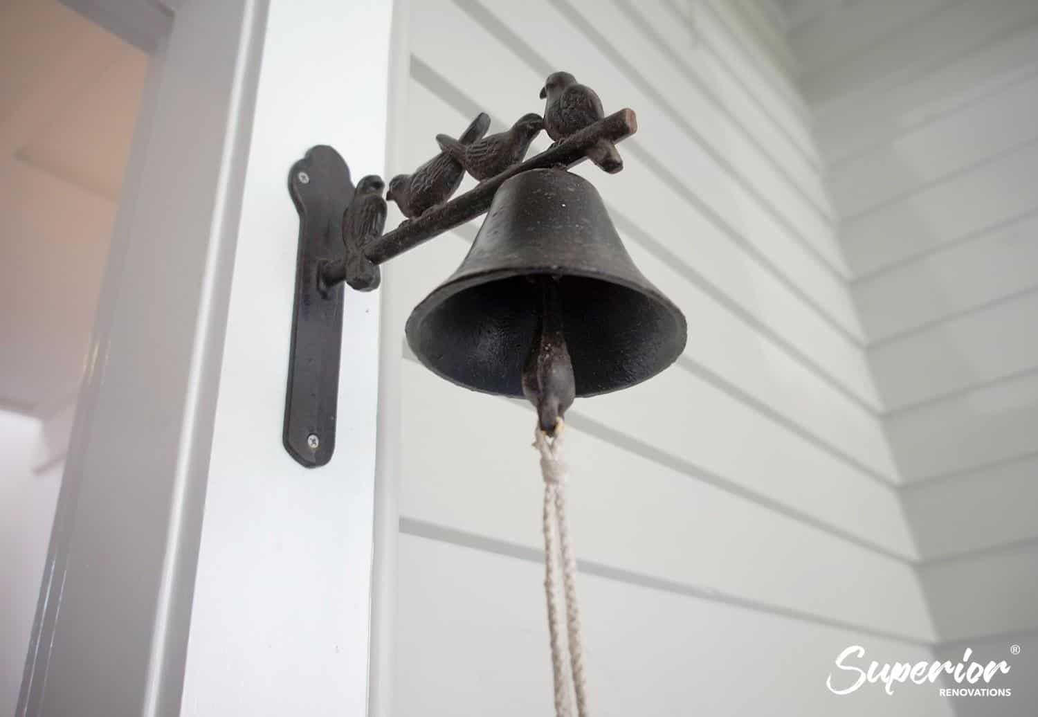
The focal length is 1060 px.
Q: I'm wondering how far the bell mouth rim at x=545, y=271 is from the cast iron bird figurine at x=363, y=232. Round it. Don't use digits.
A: Sixteen centimetres
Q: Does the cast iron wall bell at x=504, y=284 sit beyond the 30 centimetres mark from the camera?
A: Yes
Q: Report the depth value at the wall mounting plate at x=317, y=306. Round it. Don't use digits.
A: Fifty-nine centimetres
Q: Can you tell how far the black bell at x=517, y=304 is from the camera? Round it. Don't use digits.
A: Fifty-eight centimetres
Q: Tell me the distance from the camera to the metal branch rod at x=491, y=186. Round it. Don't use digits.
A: Fifty-four centimetres
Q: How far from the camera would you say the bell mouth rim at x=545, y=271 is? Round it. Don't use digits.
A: Forty-six centimetres
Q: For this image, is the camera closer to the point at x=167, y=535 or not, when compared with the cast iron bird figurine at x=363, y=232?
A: Yes
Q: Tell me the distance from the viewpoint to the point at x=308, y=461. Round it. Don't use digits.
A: Fifty-five centimetres
